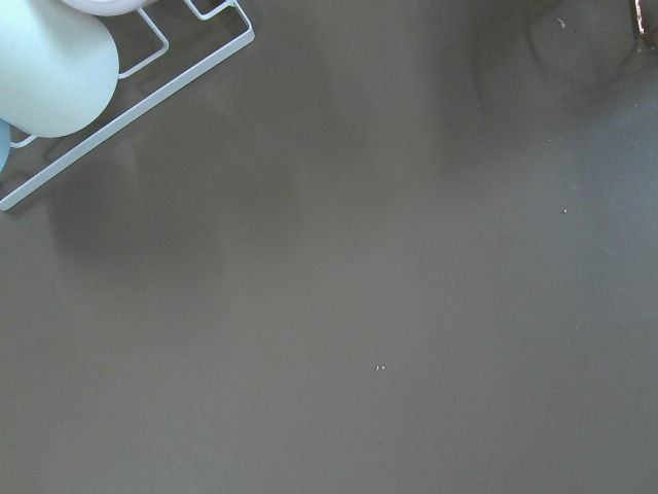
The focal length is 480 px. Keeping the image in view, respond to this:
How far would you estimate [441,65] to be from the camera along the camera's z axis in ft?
1.157

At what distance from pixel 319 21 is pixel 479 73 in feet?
0.409

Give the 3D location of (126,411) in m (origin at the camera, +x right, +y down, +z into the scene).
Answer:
(-0.147, 0.117, 0.347)

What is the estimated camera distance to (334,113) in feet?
1.156

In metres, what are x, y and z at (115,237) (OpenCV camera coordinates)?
(-0.157, -0.009, 0.351)

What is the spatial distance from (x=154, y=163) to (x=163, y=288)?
9.3 centimetres

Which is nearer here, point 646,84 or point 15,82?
point 15,82

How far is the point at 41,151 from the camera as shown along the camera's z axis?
35.1 centimetres

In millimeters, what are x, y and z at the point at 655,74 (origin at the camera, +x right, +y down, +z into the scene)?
(241, -130, 352)

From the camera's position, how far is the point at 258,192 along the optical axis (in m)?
0.351

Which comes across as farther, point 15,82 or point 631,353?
point 631,353

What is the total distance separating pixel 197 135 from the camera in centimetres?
35.2

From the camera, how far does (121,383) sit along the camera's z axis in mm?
347

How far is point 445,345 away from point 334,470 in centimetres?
12.1

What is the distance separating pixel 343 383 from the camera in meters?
0.347

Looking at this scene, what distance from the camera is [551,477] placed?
0.344m

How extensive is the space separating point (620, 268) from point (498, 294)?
0.092m

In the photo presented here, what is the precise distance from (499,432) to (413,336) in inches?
3.65

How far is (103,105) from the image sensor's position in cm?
26.7

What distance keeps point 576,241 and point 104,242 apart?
345 mm
